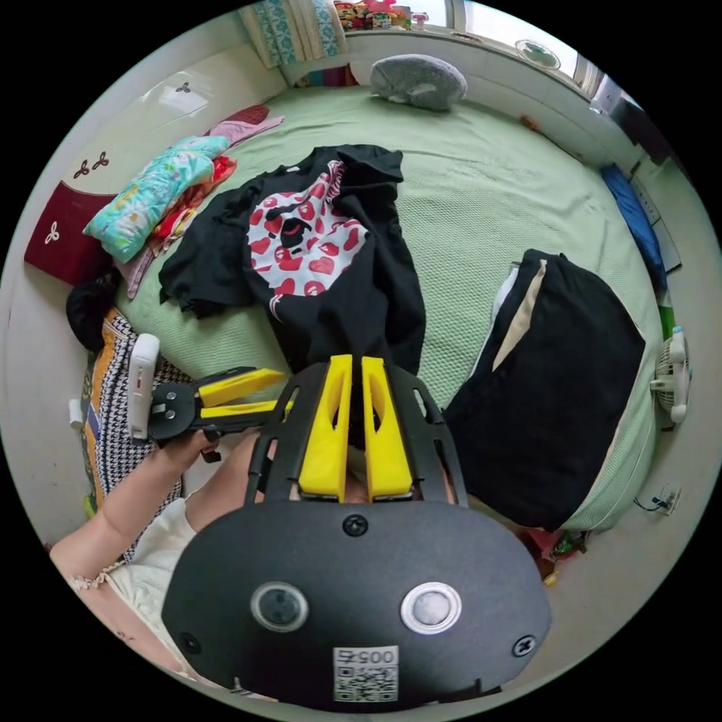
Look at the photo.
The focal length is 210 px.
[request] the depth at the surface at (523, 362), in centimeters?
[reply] About 16.6 cm.
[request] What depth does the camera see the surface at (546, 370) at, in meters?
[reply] 0.153 m from the camera.
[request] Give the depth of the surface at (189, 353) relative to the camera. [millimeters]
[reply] Approximately 382 mm.
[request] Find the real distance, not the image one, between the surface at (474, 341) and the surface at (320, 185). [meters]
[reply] I get 0.387 m.
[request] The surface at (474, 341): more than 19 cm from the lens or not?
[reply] Yes.
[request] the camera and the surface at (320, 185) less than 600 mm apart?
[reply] Yes.
